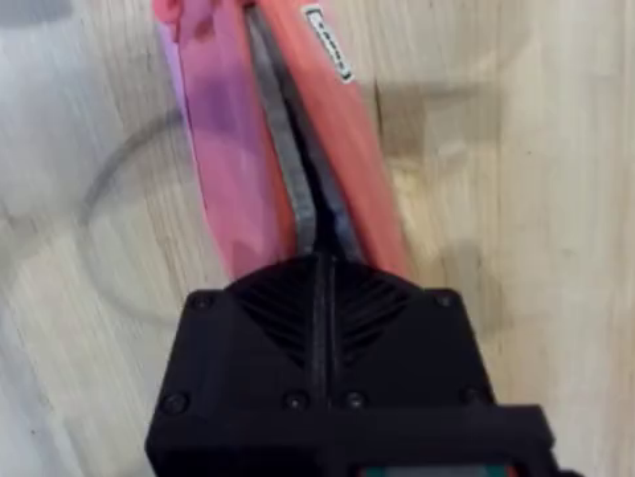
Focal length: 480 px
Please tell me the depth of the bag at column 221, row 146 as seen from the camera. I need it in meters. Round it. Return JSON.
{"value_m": 0.20}

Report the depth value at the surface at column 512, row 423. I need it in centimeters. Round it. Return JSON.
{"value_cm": 11}

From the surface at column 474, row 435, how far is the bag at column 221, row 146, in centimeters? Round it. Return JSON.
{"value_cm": 15}

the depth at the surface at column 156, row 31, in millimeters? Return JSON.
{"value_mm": 242}

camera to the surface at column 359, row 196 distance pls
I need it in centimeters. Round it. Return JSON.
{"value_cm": 19}

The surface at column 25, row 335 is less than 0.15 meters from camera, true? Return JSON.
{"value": false}

